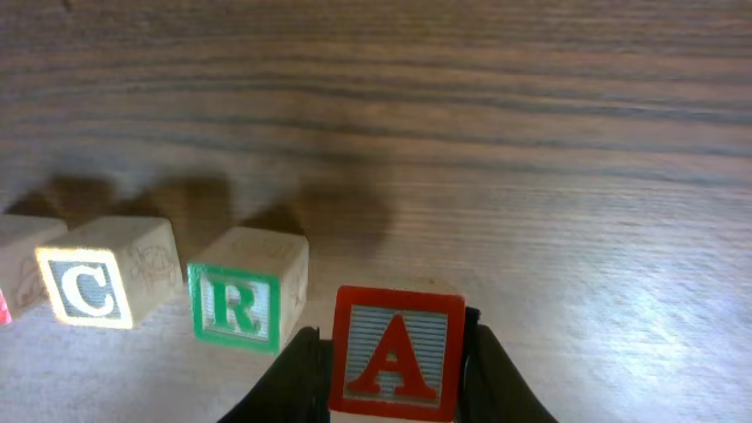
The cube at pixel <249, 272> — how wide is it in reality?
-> 4 centimeters
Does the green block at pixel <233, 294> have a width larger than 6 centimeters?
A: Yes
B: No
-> B
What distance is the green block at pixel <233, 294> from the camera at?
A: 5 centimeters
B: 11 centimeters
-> B
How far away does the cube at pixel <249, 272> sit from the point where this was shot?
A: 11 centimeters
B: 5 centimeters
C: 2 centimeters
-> A
